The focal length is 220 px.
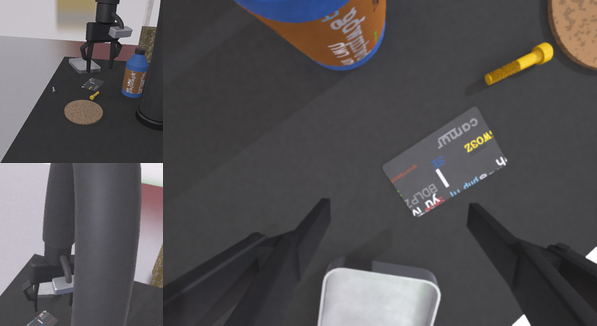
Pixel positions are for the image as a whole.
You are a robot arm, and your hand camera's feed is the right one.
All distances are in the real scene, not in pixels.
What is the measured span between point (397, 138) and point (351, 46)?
3.00 inches

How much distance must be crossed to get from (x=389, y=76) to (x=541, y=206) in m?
0.164

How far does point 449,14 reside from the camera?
0.150 metres

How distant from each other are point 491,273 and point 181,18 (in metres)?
0.318

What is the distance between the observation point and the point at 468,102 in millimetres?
163

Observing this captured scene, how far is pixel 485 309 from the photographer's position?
0.674 ft

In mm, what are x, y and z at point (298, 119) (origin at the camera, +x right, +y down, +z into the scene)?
(-63, -34, 167)

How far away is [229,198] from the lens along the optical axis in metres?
0.183

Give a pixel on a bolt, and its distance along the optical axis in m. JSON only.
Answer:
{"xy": [512, 68], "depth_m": 0.148}

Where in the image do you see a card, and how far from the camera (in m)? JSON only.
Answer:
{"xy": [445, 163], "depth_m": 0.173}

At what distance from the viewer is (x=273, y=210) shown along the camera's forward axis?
0.185 meters

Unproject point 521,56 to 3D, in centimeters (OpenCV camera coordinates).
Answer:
(10.2, -7.6, 15.5)

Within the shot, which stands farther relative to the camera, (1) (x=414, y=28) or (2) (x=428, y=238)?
(2) (x=428, y=238)

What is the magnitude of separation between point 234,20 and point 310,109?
7.8 centimetres

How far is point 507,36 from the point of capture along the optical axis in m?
0.152

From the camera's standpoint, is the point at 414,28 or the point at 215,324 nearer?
the point at 414,28

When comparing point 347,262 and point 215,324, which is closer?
point 347,262

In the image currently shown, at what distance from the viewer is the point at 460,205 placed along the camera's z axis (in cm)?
18.2

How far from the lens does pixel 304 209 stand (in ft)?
0.606
